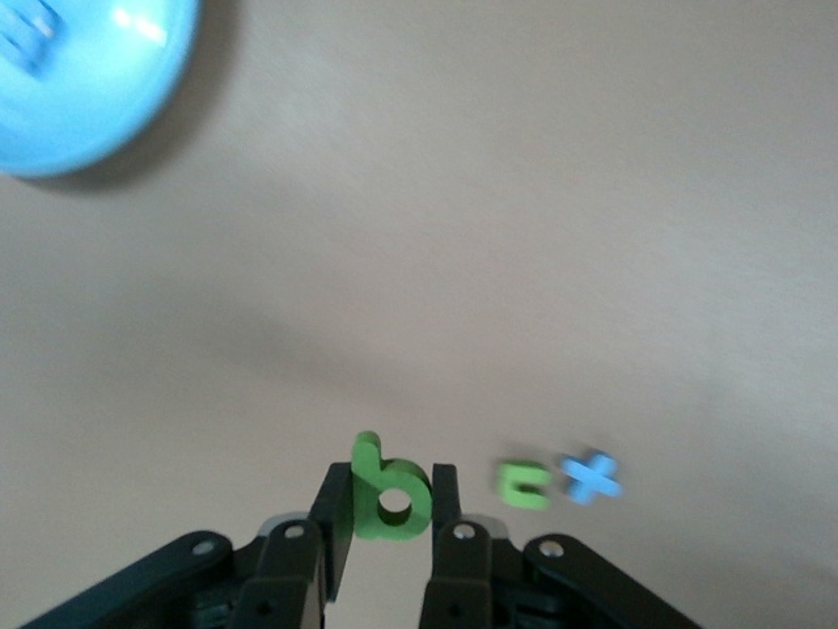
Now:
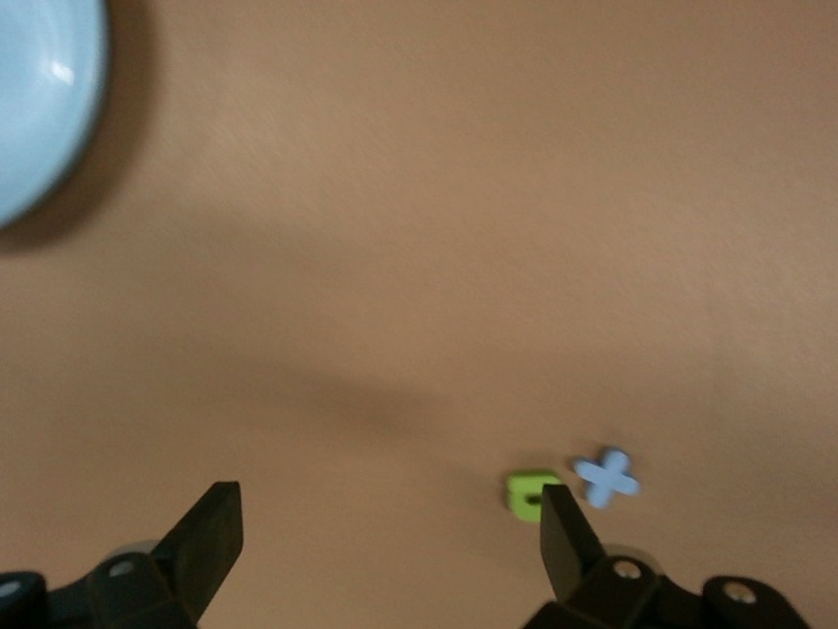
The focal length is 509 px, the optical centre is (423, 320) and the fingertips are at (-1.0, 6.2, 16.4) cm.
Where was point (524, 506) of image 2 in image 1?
[513, 492]
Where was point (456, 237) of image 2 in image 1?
[488, 239]
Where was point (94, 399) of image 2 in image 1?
[130, 338]
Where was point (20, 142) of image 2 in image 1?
[101, 91]
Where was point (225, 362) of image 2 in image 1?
[255, 322]
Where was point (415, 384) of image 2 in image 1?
[428, 367]
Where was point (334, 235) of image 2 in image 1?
[376, 220]
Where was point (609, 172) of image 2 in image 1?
[636, 199]
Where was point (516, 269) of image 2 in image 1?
[538, 276]
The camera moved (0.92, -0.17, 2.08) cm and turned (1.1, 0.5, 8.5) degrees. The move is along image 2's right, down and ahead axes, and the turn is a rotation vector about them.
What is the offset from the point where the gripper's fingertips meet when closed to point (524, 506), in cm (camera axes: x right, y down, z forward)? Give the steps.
Same point in image 1: (513, 492)
Lens distortion: small
Without the rotation = (513, 492) rotated by (-1.1, -0.5, -8.5) degrees = (534, 488)
Shift in y = 488 - 506 = -18 px
Pixels from centre = 488 - 320 = 168 px
Depth = (focal length * move down - pixels from centre * move ahead) / shift = (509 * (-0.17) - 168 * 2.08) / (-18) = (-86.53 - 349.44) / (-18) = -435.97 / (-18) = 24.2 cm
Right of the camera = (x - centre x) * depth / focal length = (524 - 423) * 24.2 / 509 = 4.8 cm
Down from the camera = (y - centre y) * depth / focal length = (506 - 320) * 24.2 / 509 = 8.8 cm
Offset = (right, down, depth) - fingertips = (4.8, 8.8, 24.2) - (-1.0, 6.2, 16.4) = (5.8, 2.6, 7.8) cm
Is that point where the fingertips would close? no
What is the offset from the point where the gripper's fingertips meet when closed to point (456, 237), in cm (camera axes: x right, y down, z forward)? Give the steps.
Same point in image 1: (488, 239)
Lens distortion: small, but there's too little parallax to triangulate reliably
Depth by eye ~ 24.2 cm
Right of the camera = (x - centre x) * depth / focal length = (456 - 423) * 24.2 / 509 = 1.6 cm
Down from the camera = (y - centre y) * depth / focal length = (237 - 320) * 24.2 / 509 = -3.9 cm
Offset = (right, down, depth) - fingertips = (1.6, -3.9, 24.2) - (-1.0, 6.2, 16.4) = (2.6, -10.1, 7.8) cm
Is that point where the fingertips would close? no
